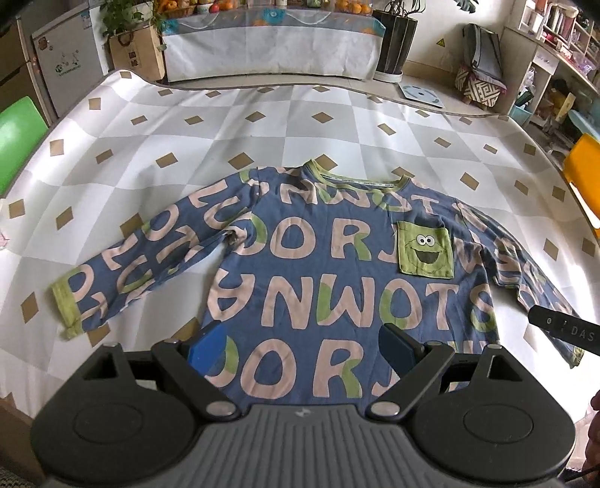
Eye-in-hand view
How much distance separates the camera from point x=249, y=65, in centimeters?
130.0 centimeters.
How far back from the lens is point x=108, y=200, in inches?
17.6 inches.
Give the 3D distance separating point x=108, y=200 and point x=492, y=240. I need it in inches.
29.0 inches.
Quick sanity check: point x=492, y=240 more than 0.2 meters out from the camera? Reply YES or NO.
YES.
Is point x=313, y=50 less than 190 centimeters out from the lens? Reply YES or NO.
YES.
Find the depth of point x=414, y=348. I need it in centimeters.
10.2 centimeters.
